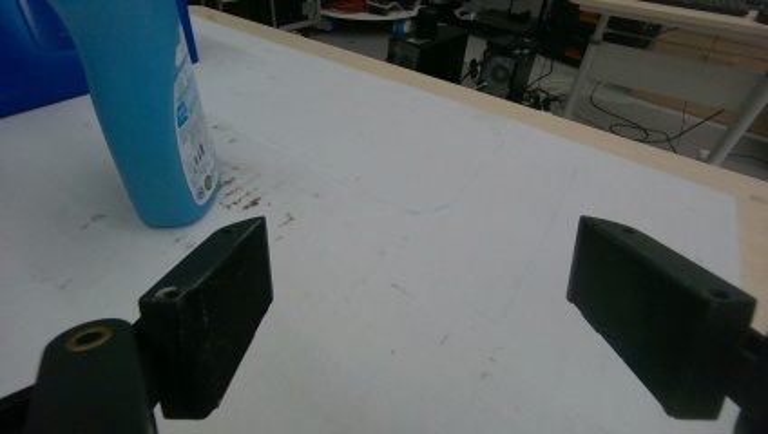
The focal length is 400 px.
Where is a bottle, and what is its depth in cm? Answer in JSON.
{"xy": [125, 33], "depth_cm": 18.8}
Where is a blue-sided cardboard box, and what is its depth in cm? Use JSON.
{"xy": [40, 67], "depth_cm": 36.3}
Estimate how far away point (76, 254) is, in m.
0.243
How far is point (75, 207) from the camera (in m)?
0.275
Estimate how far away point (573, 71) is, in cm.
246.6
